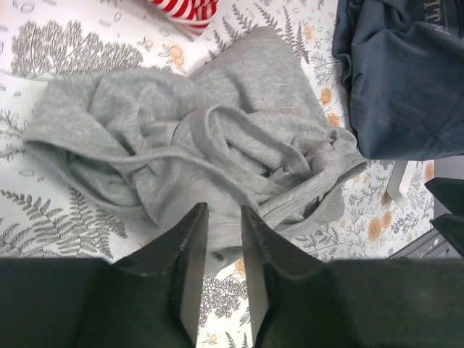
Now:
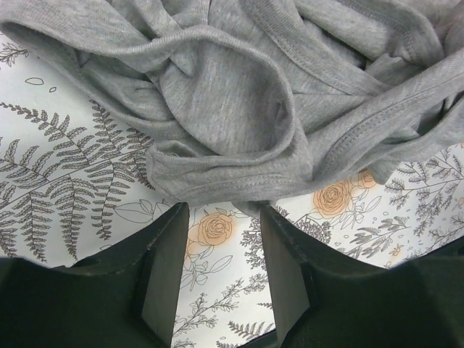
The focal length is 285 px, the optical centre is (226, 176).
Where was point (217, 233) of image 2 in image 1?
hidden
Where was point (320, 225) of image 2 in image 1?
[240, 283]
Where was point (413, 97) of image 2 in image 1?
[296, 199]
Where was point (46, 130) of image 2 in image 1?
[29, 211]
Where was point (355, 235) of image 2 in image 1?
hidden
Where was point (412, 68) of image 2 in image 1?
[296, 177]
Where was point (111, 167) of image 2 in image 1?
[79, 240]
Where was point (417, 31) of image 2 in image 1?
[296, 159]
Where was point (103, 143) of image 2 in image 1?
[75, 221]
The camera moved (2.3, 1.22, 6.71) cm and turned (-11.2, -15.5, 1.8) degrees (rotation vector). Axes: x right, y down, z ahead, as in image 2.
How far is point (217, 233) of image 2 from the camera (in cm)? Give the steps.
In image 1: hidden, so can't triangulate
Depth: about 21.4 cm
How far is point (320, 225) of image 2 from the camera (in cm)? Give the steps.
In image 1: (240, 283)
Lens distortion: small
Corrected for the turn = (240, 283) rotated by (11.2, 15.5, -1.8) degrees = (320, 225)
Parallax in x = 320 - 320 = 0 px, too small to triangulate
Depth: about 24.5 cm
